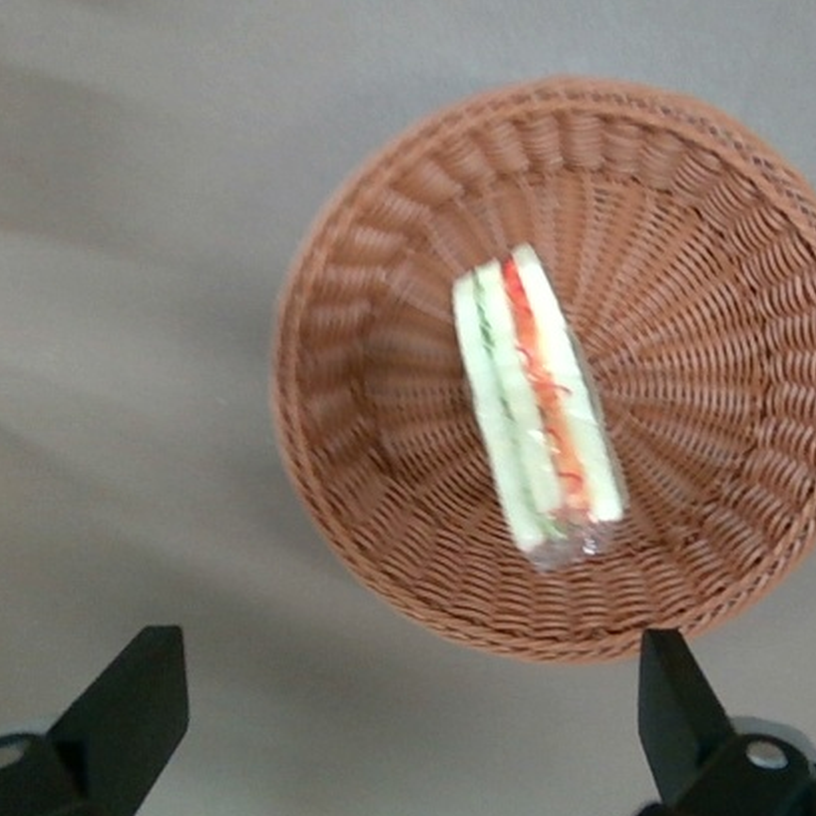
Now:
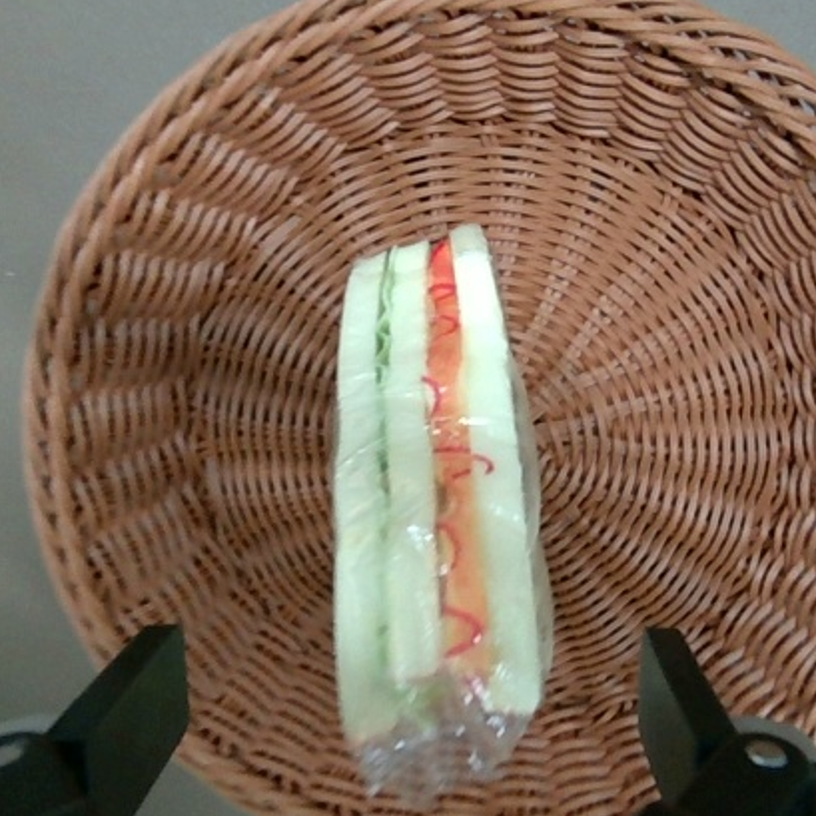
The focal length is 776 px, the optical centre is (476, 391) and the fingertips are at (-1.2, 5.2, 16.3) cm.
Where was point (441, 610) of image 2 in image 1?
[557, 474]
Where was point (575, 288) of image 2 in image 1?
[599, 270]
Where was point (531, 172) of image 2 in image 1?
[555, 200]
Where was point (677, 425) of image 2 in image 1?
[684, 345]
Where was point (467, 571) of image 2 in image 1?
[567, 450]
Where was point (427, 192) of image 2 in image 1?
[490, 227]
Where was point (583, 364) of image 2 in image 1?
[613, 317]
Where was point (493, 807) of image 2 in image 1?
[612, 614]
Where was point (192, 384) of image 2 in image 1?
[363, 381]
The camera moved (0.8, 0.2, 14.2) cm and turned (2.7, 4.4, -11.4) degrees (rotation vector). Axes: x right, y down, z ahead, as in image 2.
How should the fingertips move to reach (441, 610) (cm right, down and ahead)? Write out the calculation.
Match in image 1: (557, 474)
Lens distortion: small
With the camera's turn undone = (557, 474) rotated by (-2.7, -4.4, 11.4) degrees = (476, 519)
Disparity in y = 519 - 610 = -91 px
Pixels from centre = 519 - 391 = 128 px
Depth = (focal length * move down - pixels from centre * move ahead) / disparity = (776 * 0.2 - 128 * 14.2) / (-91) = (155.2 - 1817.6) / (-91) = -1662.4 / (-91) = 18.3 cm
Right of the camera = (x - centre x) * depth / focal length = (441 - 476) * 18.3 / 776 = -0.8 cm
Down from the camera = (y - centre y) * depth / focal length = (610 - 391) * 18.3 / 776 = 5.2 cm
From the fingertips = (right, down, depth) - fingertips = (-0.8, 5.2, 18.3) - (-1.2, 5.2, 16.3) = (0.4, 0.0, 2.0) cm
Between the fingers? no
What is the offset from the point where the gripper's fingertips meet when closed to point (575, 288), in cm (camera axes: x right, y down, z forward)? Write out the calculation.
Match in image 1: (599, 270)
Lens distortion: small
With the camera's turn undone = (599, 270) rotated by (-2.7, -4.4, 11.4) degrees = (556, 328)
Disparity in y = 328 - 288 = 40 px
Pixels from centre = 328 - 391 = -63 px
Depth = (focal length * move down - pixels from centre * move ahead) / disparity = (776 * 0.2 - (-63) * 14.2) / 40 = (155.2 - (-894.6)) / 40 = 1049.8 / 40 = 26.2 cm
Right of the camera = (x - centre x) * depth / focal length = (575 - 476) * 26.2 / 776 = 3.3 cm
Down from the camera = (y - centre y) * depth / focal length = (288 - 391) * 26.2 / 776 = -3.5 cm
From the fingertips = (right, down, depth) - fingertips = (3.3, -3.5, 26.2) - (-1.2, 5.2, 16.3) = (4.5, -8.7, 9.9) cm
Between the fingers? no
